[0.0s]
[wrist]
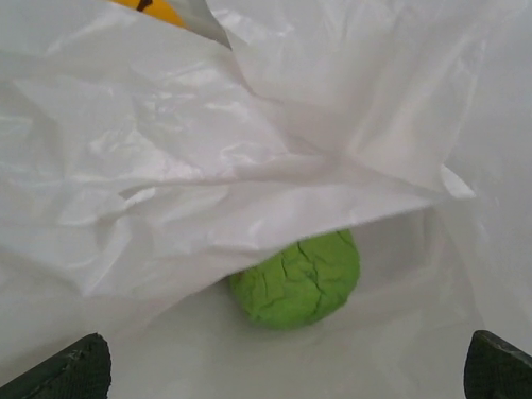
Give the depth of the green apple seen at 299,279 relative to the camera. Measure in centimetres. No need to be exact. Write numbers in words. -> twenty centimetres
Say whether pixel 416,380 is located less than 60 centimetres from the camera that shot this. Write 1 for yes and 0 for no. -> 1
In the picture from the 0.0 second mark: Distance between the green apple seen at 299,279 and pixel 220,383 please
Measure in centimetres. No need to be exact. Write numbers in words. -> seven centimetres
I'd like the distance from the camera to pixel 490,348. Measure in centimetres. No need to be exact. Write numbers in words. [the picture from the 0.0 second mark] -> eight centimetres
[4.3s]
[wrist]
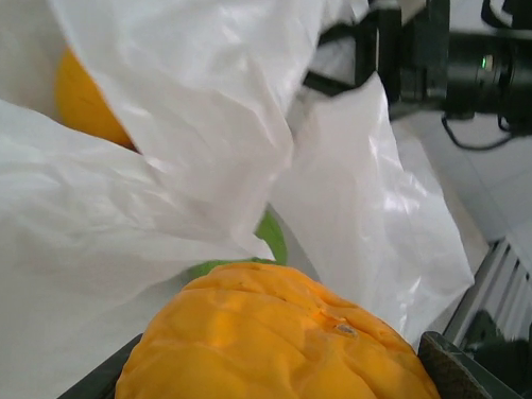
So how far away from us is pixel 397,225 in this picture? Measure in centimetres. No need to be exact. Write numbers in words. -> nineteen centimetres
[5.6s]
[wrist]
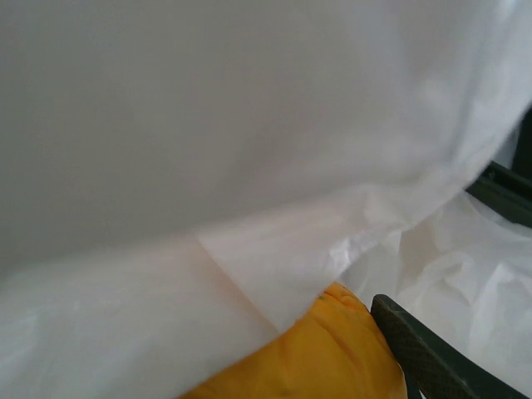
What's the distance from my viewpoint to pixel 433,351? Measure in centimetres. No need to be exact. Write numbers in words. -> six centimetres
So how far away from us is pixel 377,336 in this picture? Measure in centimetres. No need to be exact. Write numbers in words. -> eight centimetres
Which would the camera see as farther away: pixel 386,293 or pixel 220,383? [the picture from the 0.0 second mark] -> pixel 386,293
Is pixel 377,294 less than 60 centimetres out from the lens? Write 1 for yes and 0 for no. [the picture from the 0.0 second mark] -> 1
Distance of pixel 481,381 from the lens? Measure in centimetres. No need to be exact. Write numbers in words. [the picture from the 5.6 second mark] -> five centimetres
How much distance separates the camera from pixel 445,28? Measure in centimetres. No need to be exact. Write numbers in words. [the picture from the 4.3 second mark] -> twenty-four centimetres
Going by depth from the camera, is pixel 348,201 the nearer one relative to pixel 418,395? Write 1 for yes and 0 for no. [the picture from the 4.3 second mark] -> 0
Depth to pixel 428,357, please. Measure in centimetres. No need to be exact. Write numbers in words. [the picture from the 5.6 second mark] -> six centimetres
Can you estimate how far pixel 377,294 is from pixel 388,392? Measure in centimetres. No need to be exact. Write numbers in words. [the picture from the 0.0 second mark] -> six centimetres
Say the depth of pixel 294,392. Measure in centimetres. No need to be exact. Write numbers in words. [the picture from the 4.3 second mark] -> seven centimetres
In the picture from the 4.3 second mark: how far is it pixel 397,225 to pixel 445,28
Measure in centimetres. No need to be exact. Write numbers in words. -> thirteen centimetres
